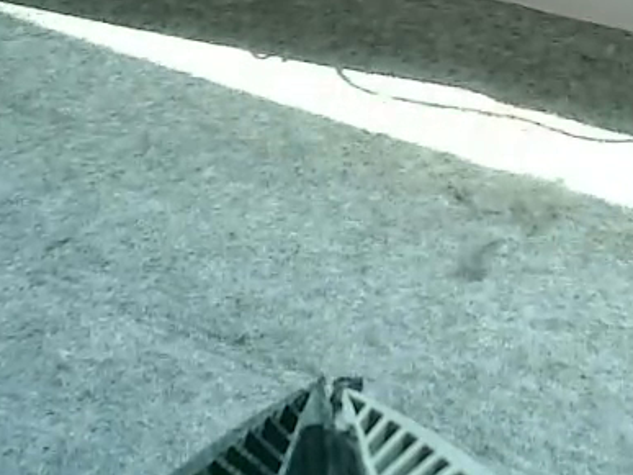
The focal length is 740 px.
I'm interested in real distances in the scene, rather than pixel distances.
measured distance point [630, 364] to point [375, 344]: 3.6 inches
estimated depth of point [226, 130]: 14.0 inches
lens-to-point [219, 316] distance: 10.7 inches
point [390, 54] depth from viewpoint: 15.9 inches
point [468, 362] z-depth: 10.0 inches
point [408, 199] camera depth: 12.6 inches
